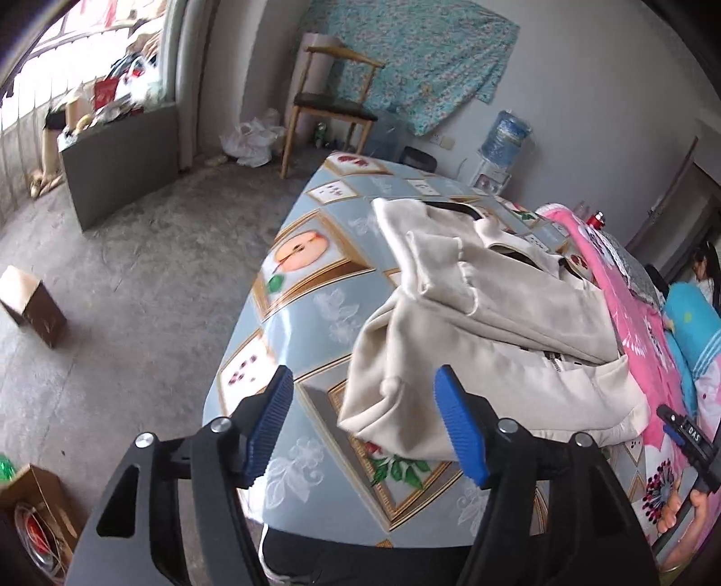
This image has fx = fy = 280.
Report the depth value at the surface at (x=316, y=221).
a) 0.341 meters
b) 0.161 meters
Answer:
a
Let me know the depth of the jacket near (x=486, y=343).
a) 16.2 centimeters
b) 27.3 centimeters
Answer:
b
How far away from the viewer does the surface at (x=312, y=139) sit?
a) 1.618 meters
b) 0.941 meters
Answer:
a
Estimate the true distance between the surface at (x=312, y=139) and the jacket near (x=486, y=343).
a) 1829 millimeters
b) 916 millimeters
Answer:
a
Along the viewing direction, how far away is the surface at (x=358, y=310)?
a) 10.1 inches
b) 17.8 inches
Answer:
a
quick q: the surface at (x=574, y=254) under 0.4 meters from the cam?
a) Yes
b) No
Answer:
b
